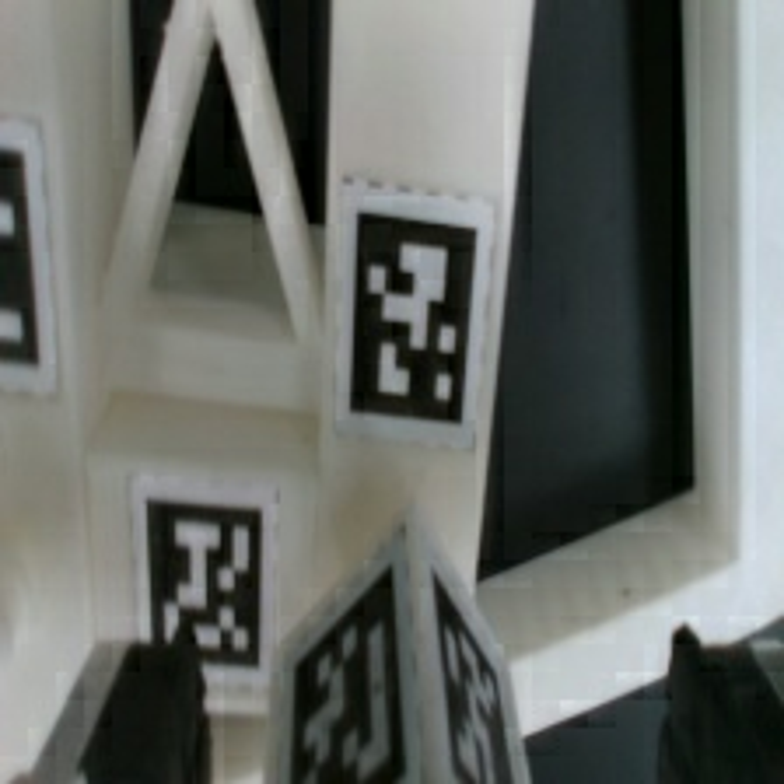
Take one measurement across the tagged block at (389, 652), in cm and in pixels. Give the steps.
Actual size ≈ 3.9 cm
Edge pixels: (281, 652), (498, 652)
Size in pixels = 498 − 281 = 217 px
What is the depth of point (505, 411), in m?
0.211
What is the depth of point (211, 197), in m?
0.183
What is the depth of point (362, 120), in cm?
9.1
